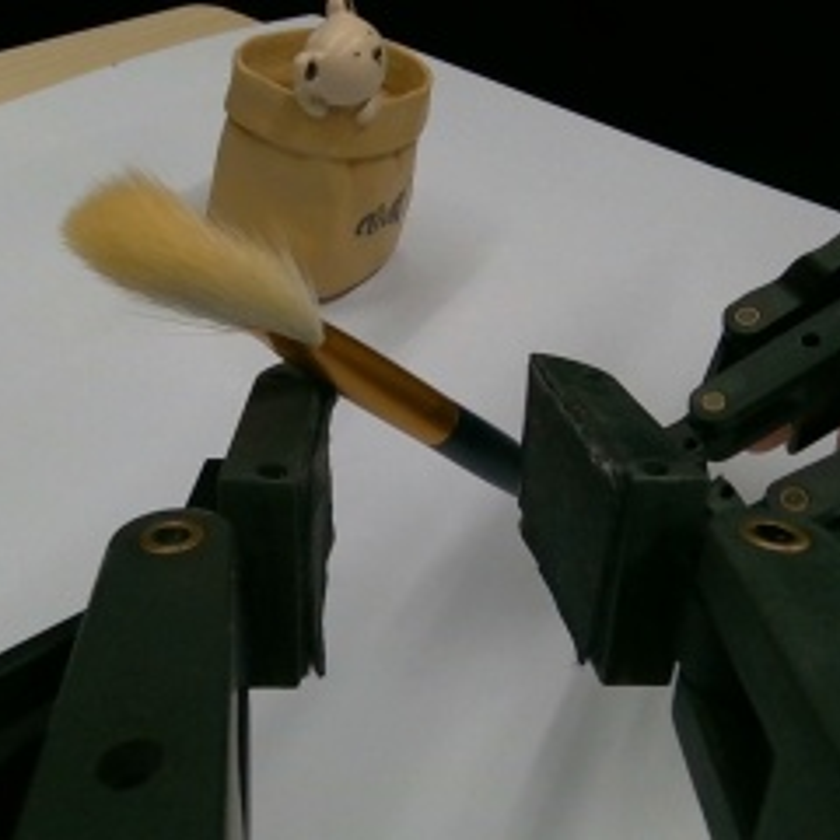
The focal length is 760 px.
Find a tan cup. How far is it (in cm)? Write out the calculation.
Location: (313, 173)
Opposite edges: (220, 147), (410, 181)
Size in the image = √((410 − 220)² + (181 − 147)²) = 193 px
Actual size ≈ 7.0 cm
Depth = focal length × actual size ÷ size in the image = 760 × 7.0 ÷ 193 = 27.6 cm
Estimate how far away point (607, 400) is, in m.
0.094
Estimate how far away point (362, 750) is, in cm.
18.0
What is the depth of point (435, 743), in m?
0.184
